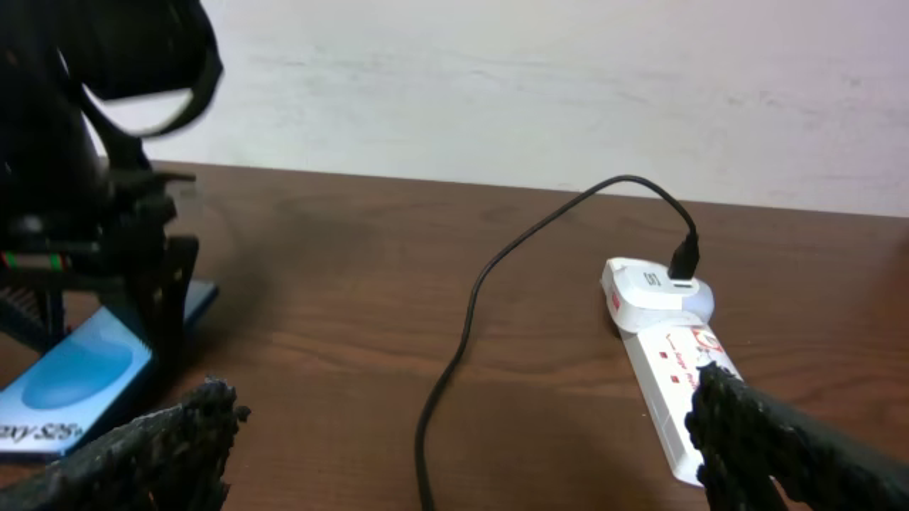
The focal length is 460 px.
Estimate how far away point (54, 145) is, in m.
0.209
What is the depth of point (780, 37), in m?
0.498
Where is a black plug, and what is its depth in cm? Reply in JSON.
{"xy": [686, 256], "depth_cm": 32.6}
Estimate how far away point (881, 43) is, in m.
0.495
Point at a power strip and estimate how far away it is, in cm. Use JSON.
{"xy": [661, 307], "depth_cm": 32.0}
